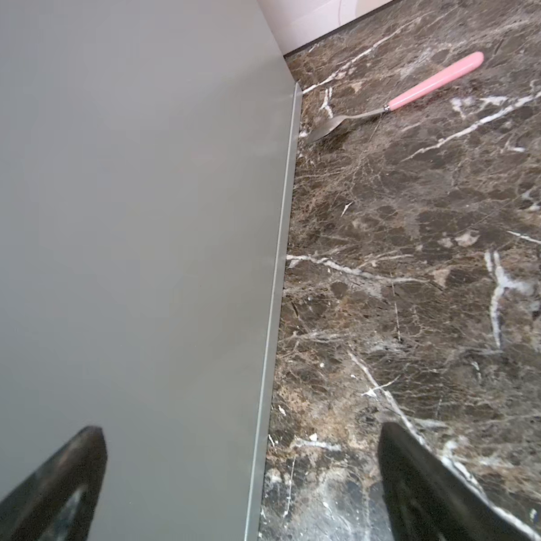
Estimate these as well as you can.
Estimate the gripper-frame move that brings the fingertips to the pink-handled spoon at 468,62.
21.9 centimetres right; 12.1 centimetres up; 27.4 centimetres forward

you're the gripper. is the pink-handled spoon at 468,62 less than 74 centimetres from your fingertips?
yes

